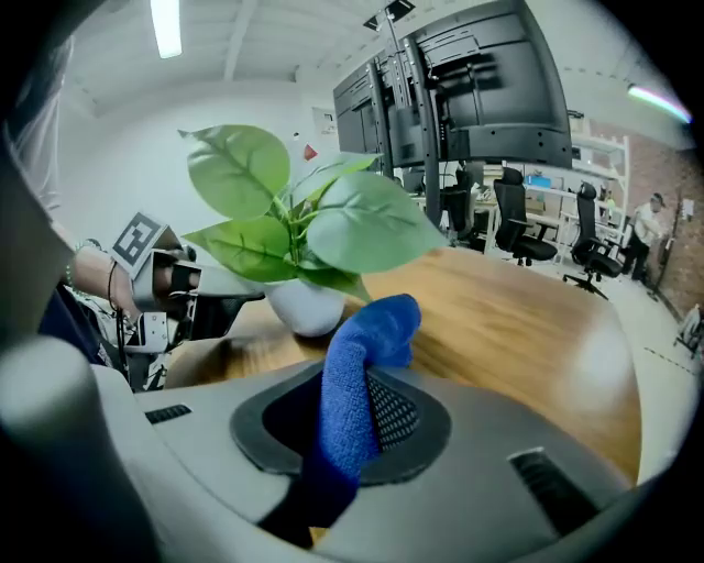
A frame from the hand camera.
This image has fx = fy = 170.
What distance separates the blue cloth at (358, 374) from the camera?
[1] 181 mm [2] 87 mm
[2]
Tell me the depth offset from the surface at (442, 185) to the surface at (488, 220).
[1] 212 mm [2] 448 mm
[1]
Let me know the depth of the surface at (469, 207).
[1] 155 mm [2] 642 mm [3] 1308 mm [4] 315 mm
[3]
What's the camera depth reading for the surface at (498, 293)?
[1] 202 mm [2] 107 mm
[1]
